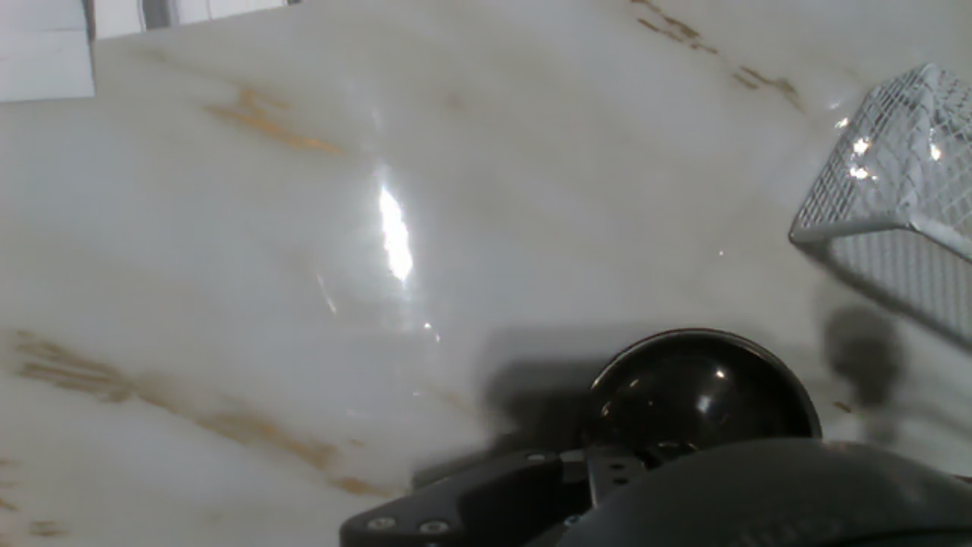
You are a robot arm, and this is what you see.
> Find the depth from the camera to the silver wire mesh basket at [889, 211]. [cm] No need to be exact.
18 centimetres
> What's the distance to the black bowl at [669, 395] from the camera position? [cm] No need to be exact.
21 centimetres
